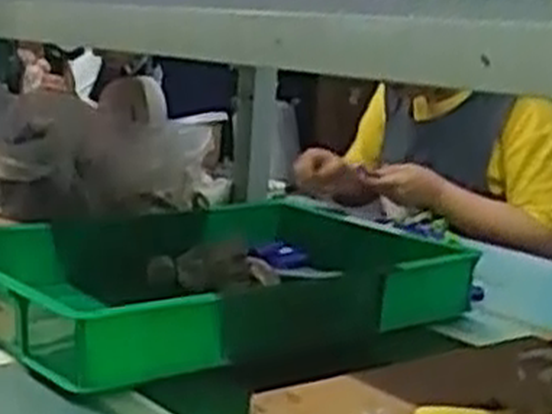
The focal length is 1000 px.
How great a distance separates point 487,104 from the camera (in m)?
1.717

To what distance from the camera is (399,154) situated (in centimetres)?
185.0

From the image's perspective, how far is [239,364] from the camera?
988 mm

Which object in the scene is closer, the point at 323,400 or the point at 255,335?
the point at 323,400

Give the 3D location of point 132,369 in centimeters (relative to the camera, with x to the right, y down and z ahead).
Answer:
(-13.3, 15.2, 91.8)

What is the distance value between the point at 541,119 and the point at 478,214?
22.3cm

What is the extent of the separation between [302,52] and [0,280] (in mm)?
422

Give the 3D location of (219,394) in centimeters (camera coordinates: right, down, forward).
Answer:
(-5.5, 18.2, 96.5)

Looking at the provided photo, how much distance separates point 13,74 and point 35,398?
1594 millimetres

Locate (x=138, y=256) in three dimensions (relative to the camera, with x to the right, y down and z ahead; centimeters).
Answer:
(-17.8, 6.5, 127.9)

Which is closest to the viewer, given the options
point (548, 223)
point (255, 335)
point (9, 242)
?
point (255, 335)

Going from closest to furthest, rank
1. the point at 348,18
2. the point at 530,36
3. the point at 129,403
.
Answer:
the point at 530,36
the point at 348,18
the point at 129,403

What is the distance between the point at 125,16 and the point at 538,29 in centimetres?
42.6

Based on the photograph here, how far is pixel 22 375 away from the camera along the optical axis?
0.921m

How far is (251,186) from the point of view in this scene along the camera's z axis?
4.713 feet

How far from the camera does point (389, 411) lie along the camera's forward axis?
0.742 meters

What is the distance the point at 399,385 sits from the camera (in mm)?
839

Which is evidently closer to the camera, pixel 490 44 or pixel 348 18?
pixel 490 44

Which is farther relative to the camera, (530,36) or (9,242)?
(9,242)

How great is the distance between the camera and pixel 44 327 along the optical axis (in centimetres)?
107.9

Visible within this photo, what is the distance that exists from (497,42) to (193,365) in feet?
1.597

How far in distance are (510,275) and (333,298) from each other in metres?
0.453

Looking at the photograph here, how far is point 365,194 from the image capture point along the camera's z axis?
1.981 m
